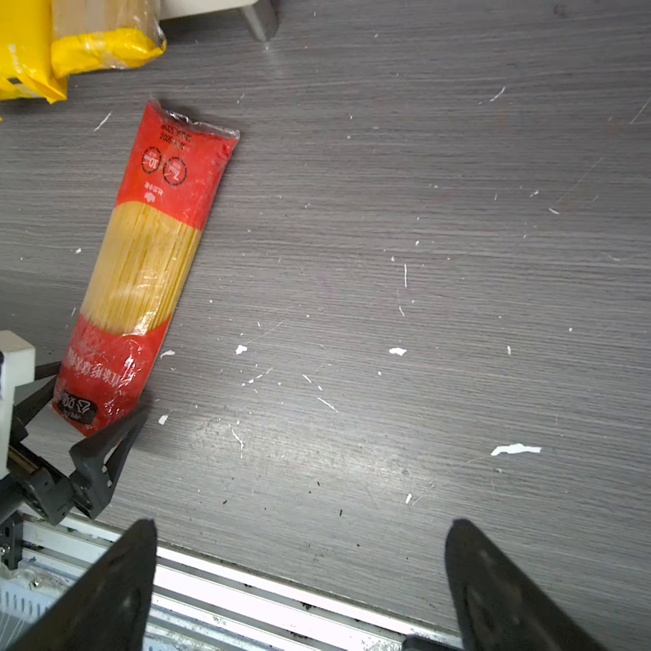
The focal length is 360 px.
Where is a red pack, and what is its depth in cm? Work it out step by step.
Location: (180, 150)
Edge pixels: (81, 430), (192, 122)
Size in pixels = √((192 - 81)² + (430 - 122)²) = 327 px
Actual size ≈ 27.7 cm
Distance = focal length × actual size / size in pixels = 360 × 27.7 / 327 = 30.5 cm
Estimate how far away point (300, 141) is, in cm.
30.7
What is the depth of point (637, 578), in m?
0.268
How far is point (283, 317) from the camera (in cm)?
32.1
